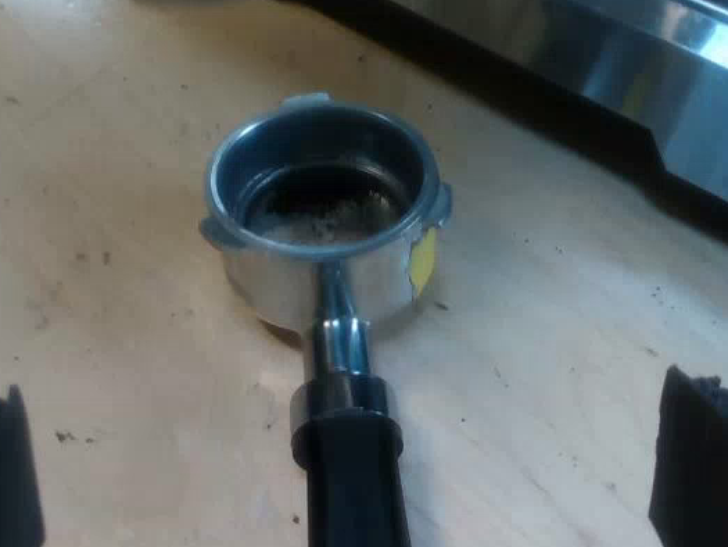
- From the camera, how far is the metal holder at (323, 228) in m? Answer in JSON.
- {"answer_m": 0.241}
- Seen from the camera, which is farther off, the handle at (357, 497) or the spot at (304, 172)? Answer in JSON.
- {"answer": "spot at (304, 172)"}
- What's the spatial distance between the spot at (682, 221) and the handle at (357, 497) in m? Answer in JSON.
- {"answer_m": 0.145}
